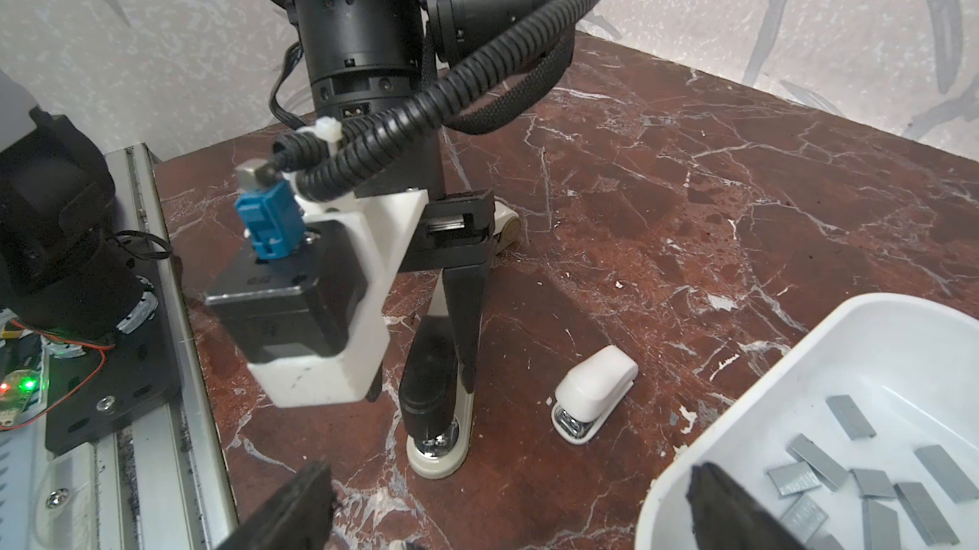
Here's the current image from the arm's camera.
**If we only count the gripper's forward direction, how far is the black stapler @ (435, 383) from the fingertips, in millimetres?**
103 mm.

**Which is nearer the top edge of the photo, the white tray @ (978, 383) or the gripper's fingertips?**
The white tray @ (978, 383).

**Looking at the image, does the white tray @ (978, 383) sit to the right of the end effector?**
Yes.

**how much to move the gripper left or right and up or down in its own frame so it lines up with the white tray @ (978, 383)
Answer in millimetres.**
Right by 263 mm, down by 77 mm.

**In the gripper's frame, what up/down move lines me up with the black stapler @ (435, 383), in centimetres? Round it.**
Down by 7 cm.

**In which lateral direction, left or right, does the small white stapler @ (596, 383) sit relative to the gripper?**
Right.

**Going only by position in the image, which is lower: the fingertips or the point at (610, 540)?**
The point at (610, 540).

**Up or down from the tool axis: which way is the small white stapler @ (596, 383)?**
Down.

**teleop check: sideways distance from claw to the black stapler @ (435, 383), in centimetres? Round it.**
Left by 3 cm.

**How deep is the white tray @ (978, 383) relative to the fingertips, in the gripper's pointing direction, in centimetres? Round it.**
11 cm.

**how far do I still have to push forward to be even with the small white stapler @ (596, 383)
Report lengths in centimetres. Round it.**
12 cm.

